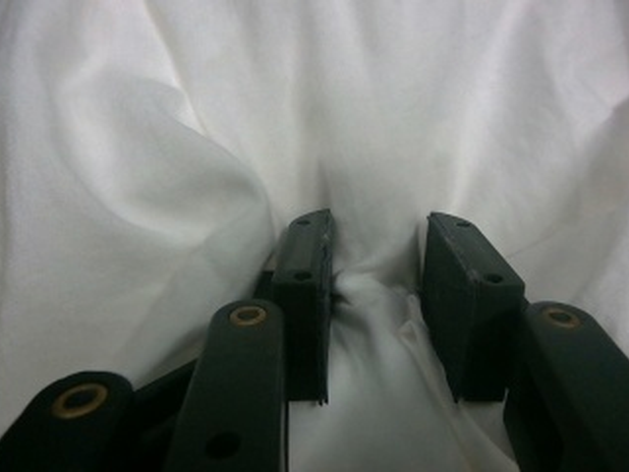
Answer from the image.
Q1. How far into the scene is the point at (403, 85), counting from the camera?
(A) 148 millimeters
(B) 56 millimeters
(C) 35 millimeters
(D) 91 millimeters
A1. (A) 148 millimeters

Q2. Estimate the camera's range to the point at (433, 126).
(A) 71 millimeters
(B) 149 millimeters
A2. (B) 149 millimeters

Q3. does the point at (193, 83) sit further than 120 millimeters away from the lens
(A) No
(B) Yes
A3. (B) Yes

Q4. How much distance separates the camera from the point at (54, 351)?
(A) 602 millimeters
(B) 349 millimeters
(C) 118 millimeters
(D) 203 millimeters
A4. (C) 118 millimeters

